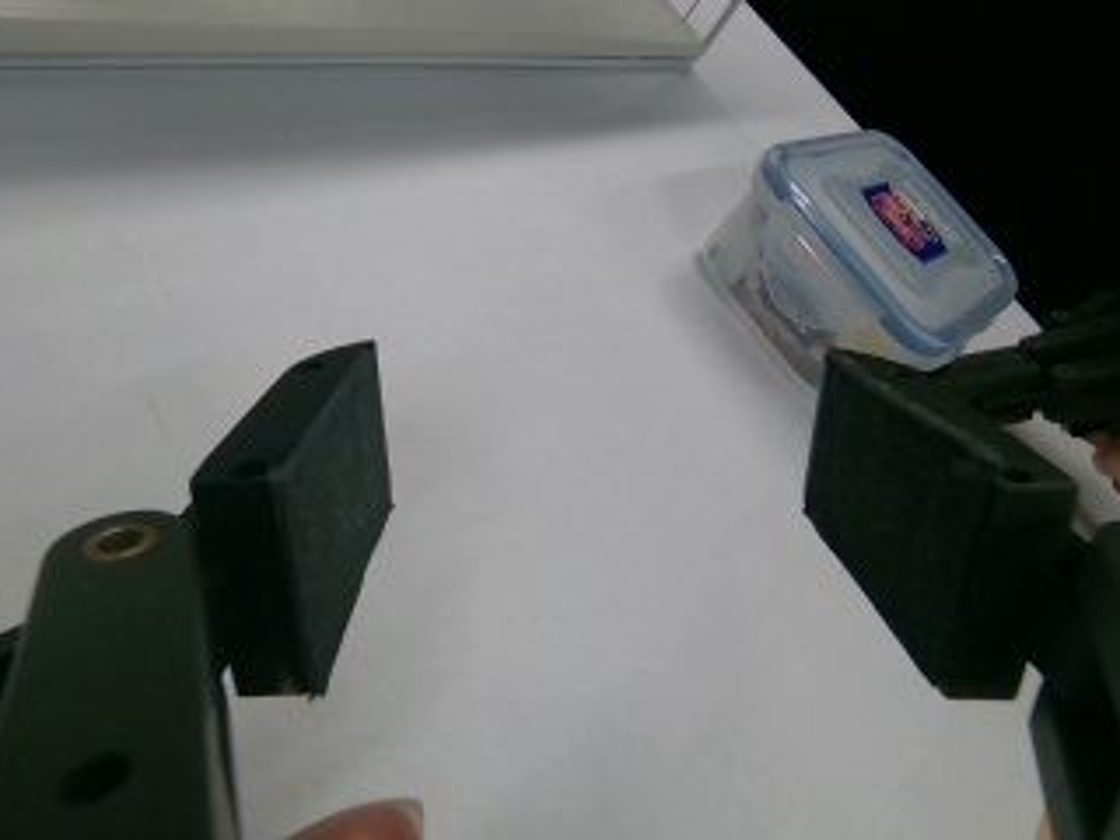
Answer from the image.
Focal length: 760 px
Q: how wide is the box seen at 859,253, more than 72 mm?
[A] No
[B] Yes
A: [B] Yes
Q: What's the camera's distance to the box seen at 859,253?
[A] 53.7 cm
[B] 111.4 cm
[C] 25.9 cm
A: [C] 25.9 cm
